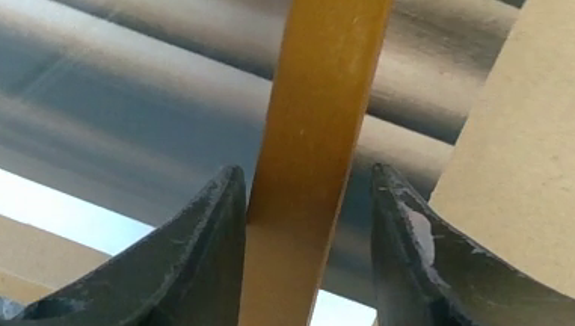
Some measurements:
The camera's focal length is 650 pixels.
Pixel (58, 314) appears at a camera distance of 3 in.
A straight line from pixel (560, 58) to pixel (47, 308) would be 6 in long.
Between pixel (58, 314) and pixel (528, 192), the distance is 6 in.
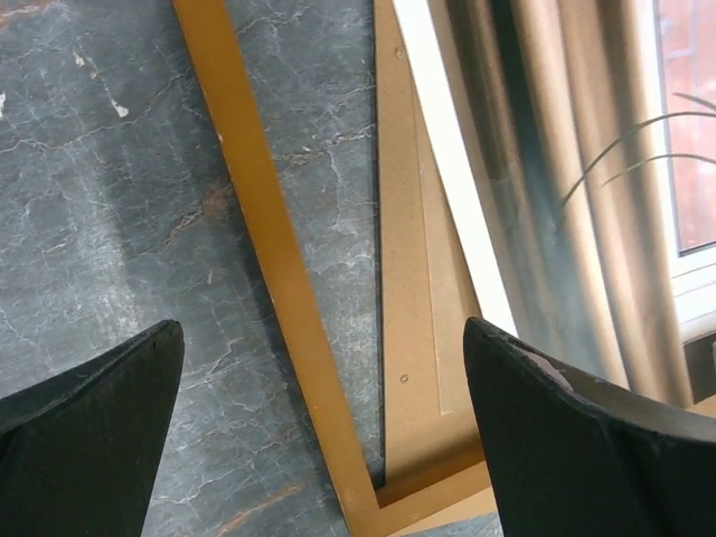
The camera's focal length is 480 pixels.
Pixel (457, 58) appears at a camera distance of 10 in.
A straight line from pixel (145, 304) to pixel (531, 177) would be 9 in long.
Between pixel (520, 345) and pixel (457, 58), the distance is 7 in.
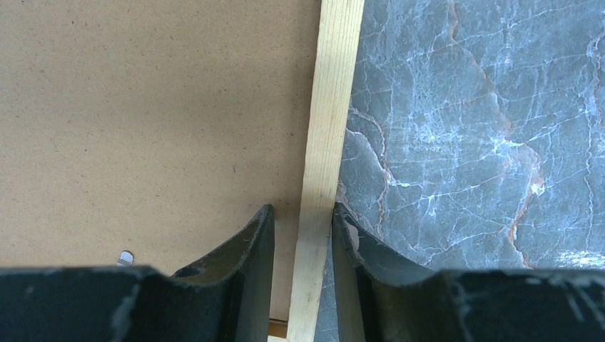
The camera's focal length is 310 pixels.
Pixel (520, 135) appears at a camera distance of 5 in.
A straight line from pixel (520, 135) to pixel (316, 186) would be 4 in long.
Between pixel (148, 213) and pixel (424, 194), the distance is 6 in.
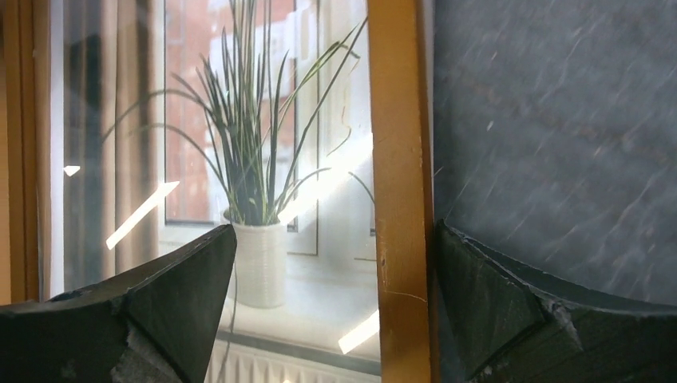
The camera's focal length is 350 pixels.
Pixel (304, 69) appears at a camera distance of 7 in.
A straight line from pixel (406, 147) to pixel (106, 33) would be 9 in long.
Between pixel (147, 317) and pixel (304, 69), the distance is 5 in.
